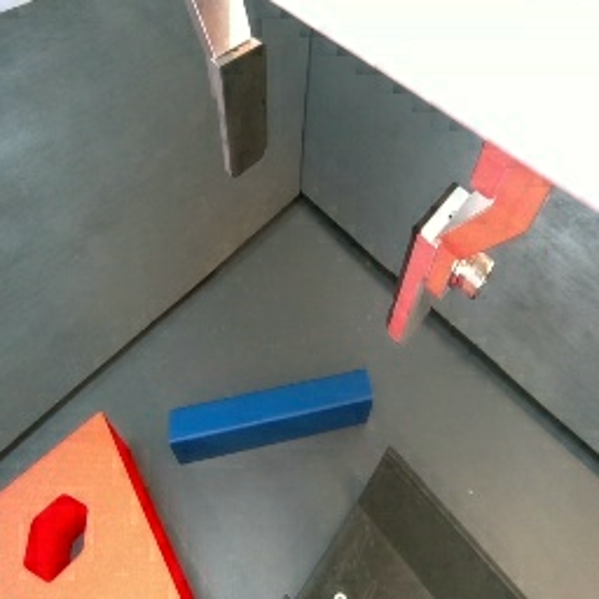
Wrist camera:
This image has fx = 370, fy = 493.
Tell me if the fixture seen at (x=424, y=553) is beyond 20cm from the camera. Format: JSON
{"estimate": true}
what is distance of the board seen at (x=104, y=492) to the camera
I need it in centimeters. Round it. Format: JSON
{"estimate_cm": 22}
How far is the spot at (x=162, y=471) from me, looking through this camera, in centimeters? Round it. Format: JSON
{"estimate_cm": 28}
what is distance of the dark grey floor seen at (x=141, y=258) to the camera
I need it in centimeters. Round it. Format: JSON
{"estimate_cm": 33}
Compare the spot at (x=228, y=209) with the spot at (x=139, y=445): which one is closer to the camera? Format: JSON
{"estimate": "spot at (x=139, y=445)"}
